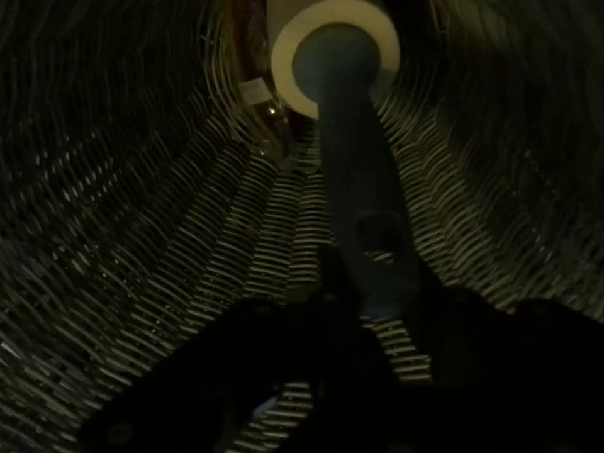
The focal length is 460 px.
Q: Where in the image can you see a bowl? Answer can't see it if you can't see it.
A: can't see it
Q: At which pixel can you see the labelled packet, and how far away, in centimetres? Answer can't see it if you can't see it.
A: (254, 91), 33 centimetres
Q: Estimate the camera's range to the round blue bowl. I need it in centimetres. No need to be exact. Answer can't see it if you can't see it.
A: can't see it
